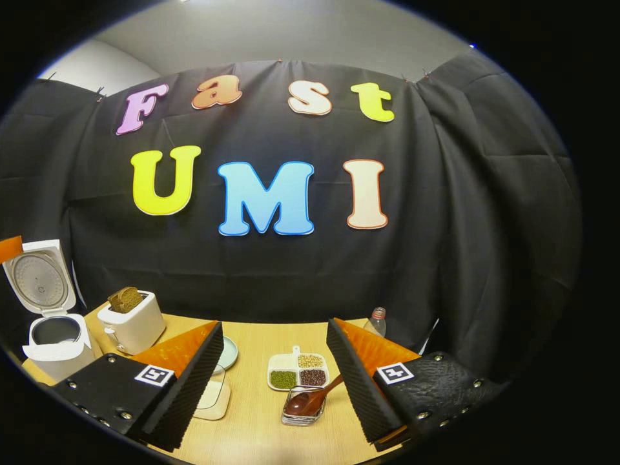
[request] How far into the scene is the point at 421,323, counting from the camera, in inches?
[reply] 29.1
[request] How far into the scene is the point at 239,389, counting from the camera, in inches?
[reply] 13.4
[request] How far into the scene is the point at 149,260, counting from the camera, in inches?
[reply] 25.7
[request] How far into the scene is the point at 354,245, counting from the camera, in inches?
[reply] 30.9
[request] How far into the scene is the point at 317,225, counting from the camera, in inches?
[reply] 30.2
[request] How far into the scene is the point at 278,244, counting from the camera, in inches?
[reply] 29.7
